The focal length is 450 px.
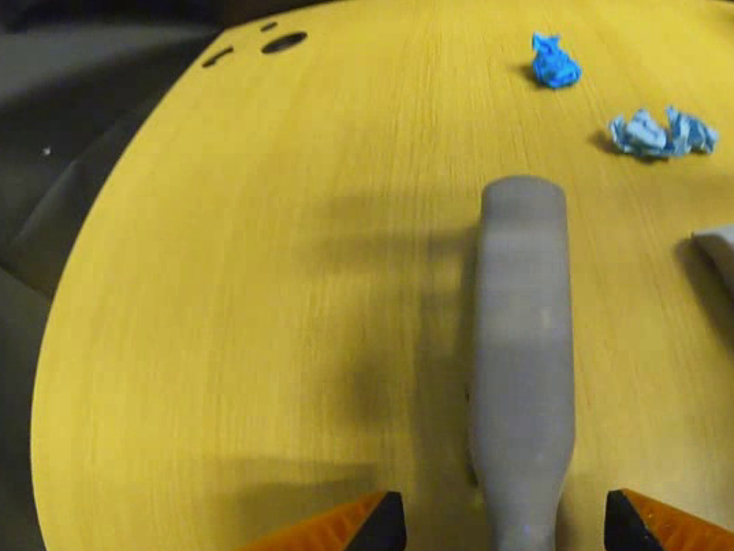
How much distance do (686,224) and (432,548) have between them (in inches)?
8.96

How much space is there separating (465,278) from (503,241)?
0.197ft

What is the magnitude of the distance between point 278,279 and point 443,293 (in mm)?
93

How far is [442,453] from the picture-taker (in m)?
0.17

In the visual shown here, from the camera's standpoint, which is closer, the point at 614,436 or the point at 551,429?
the point at 551,429

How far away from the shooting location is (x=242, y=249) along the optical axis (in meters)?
0.26

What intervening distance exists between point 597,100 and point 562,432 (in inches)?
10.50

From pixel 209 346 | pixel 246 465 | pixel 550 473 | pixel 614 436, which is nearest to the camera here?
pixel 550 473

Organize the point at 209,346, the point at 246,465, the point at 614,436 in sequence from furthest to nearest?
the point at 209,346 > the point at 246,465 > the point at 614,436

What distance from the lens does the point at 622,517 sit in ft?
0.31

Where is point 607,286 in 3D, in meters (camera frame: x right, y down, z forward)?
(0.114, 0.005, 0.186)

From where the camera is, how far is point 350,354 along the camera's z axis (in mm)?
205

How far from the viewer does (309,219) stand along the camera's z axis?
0.26m

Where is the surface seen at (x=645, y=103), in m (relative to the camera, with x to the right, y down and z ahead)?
(0.189, -0.150, 0.247)

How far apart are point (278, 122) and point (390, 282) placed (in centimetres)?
19.5

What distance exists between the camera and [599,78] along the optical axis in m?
0.27

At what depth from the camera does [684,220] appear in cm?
19.2

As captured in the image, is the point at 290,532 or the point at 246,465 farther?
the point at 246,465

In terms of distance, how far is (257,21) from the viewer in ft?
1.63

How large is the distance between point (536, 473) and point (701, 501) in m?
0.10

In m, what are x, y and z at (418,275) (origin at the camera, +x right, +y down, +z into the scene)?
(0.026, 0.000, 0.217)

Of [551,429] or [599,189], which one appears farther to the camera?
[599,189]

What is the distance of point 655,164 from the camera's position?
216 millimetres
